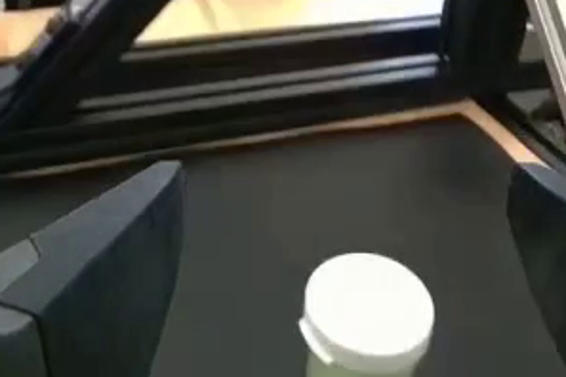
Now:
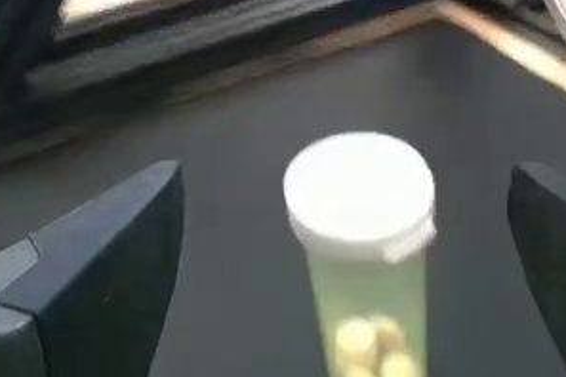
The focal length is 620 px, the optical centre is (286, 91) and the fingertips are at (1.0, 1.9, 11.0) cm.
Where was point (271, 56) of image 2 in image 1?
[300, 121]
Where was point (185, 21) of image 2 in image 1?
[228, 68]
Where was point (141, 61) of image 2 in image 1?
[183, 106]
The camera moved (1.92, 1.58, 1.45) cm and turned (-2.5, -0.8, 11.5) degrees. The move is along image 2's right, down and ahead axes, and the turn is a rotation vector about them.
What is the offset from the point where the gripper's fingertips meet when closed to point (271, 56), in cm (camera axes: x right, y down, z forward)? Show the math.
In image 1: (300, 121)
Lens distortion: small
Corrected for the turn = (300, 121) rotated by (2.5, 0.8, -11.5) degrees = (312, 90)
Shift in x = 312 − 271 = 41 px
Pixels from centre = 312 − 286 = 26 px
Depth = (focal length × move right − pixels from centre × move ahead) ÷ shift = (620 × 1.92 − 26 × 1.45) ÷ 41 = (1190.4 − 37.7) ÷ 41 = 1152.7 ÷ 41 = 28.1 cm
Right of the camera = (x − centre x) × depth ÷ focal length = (271 − 286) × 28.1 ÷ 620 = -0.7 cm
Down from the camera = (y − centre y) × depth ÷ focal length = (56 − 91) × 28.1 ÷ 620 = -1.6 cm
Offset = (right, down, depth) − fingertips = (-0.7, -1.6, 28.1) − (1.0, 1.9, 11.0) = (-1.7, -3.5, 17.1) cm
Would the fingertips close on that exact spot? no
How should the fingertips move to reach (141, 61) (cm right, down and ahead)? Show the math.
In image 1: (183, 106)
Lens distortion: small
Corrected for the turn = (183, 106) rotated by (2.5, 0.8, -11.5) degrees = (194, 98)
Shift in x = 194 − 141 = 53 px
Pixels from centre = 194 − 286 = -92 px
Depth = (focal length × move right − pixels from centre × move ahead) ÷ shift = (620 × 1.92 − (-92) × 1.45) ÷ 53 = (1190.4 − (-133.4)) ÷ 53 = 1323.8 ÷ 53 = 25.0 cm
Right of the camera = (x − centre x) × depth ÷ focal length = (141 − 286) × 25.0 ÷ 620 = -5.8 cm
Down from the camera = (y − centre y) × depth ÷ focal length = (61 − 91) × 25.0 ÷ 620 = -1.2 cm
Offset = (right, down, depth) − fingertips = (-5.8, -1.2, 25.0) − (1.0, 1.9, 11.0) = (-6.8, -3.1, 14.0) cm
Would the fingertips close on that exact spot? no
